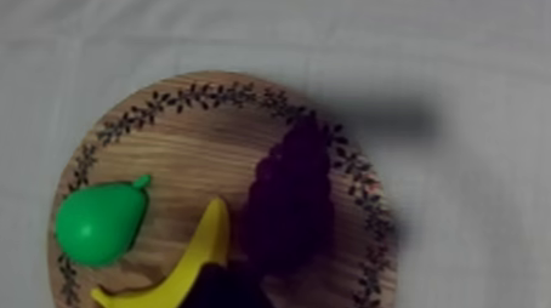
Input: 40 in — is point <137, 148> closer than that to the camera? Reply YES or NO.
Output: YES
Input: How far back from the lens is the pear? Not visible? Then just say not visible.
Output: 13.7 in
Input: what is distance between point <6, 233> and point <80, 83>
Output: 6.8 in
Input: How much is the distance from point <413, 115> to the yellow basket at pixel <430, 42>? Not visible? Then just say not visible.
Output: not visible
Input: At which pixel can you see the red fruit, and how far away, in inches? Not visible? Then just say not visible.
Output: not visible
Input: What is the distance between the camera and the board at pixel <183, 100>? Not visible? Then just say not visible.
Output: 15.4 in
